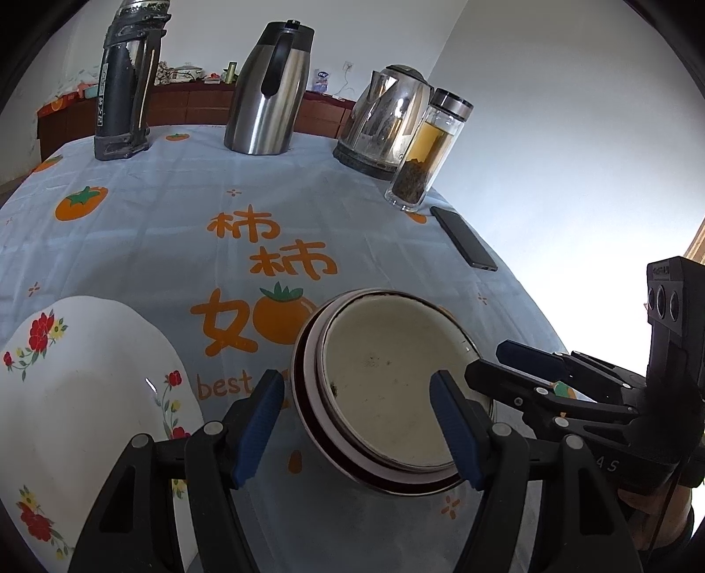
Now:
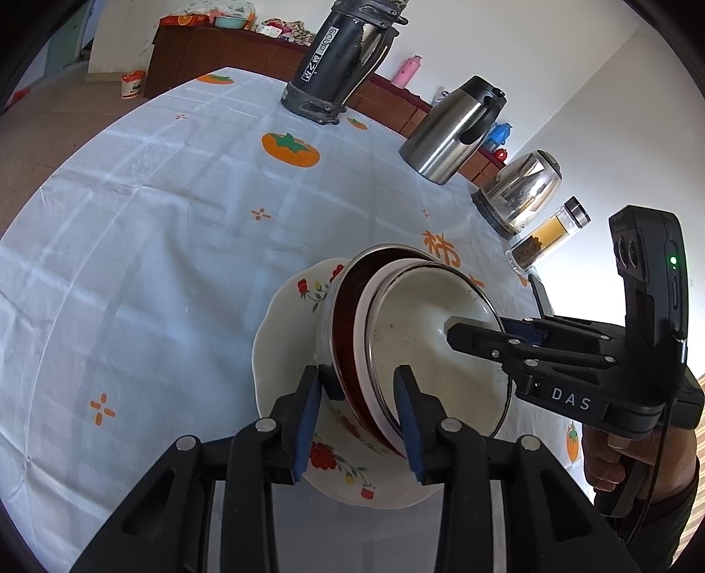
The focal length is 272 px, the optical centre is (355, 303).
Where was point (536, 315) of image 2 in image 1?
[452, 254]
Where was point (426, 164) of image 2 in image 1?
[253, 140]
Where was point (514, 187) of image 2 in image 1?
[373, 117]
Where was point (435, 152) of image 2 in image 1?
[256, 122]
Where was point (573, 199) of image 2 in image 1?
[439, 91]
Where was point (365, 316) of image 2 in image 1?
moved
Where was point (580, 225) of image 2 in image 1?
[462, 117]
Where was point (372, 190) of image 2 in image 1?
[157, 200]
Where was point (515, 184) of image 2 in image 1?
[373, 114]
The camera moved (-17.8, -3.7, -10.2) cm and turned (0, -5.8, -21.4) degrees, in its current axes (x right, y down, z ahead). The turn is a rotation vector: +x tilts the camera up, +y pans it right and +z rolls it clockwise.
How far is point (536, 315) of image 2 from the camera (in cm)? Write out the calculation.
Same point in image 1: (452, 254)
Lens distortion: too large to triangulate
Depth by eye ≈ 47.7 cm
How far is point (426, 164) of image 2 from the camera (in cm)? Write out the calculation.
Same point in image 1: (253, 140)
Lens distortion: too large to triangulate
Depth by eye ≈ 49.4 cm
